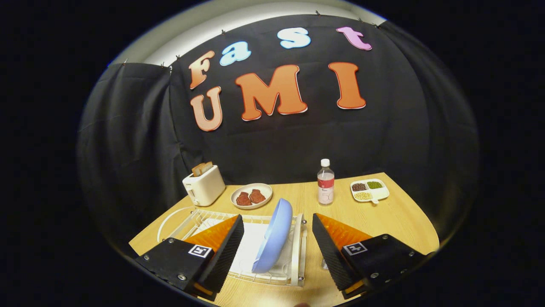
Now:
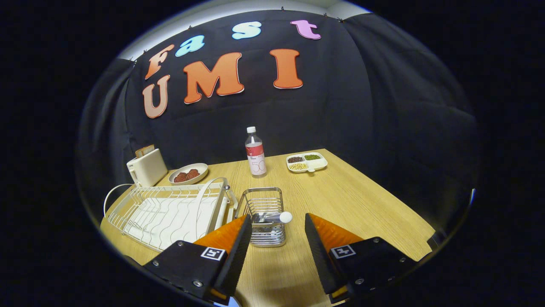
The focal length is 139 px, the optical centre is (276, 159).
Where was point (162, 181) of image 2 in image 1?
[221, 198]
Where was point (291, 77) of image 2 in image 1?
[354, 96]
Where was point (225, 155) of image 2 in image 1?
[286, 174]
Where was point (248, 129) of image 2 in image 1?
[322, 162]
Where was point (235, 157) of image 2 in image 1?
[297, 179]
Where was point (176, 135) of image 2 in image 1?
[234, 151]
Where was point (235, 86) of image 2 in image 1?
[298, 105]
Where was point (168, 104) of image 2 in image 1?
[223, 119]
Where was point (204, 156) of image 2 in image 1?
[264, 174]
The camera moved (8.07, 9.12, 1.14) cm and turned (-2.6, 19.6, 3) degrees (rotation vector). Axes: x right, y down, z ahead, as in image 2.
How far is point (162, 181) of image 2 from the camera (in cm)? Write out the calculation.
Same point in image 1: (221, 198)
Lens distortion: too large to triangulate
Depth ≈ 48.5 cm
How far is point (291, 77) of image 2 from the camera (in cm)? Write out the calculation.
Same point in image 1: (354, 96)
Lens distortion: too large to triangulate
Depth ≈ 59.9 cm
